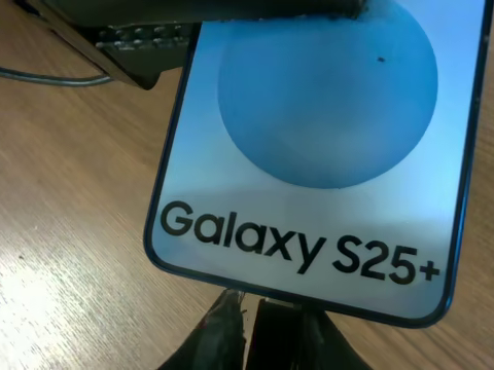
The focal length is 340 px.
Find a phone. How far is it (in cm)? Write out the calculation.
Pixel: (314, 154)
Opposite edges: (170, 124), (471, 166)
Span in pixels = √((471 − 170)² + (166 − 124)²) = 304 px
Real span ≈ 7.5 cm
Distance from the camera = focal length × real span / span in pixels = 340 × 7.5 / 304 = 8.4 cm
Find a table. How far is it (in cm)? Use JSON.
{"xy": [36, 237], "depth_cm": 33.3}
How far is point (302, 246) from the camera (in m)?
0.08
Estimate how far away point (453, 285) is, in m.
0.07
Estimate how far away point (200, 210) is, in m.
0.08
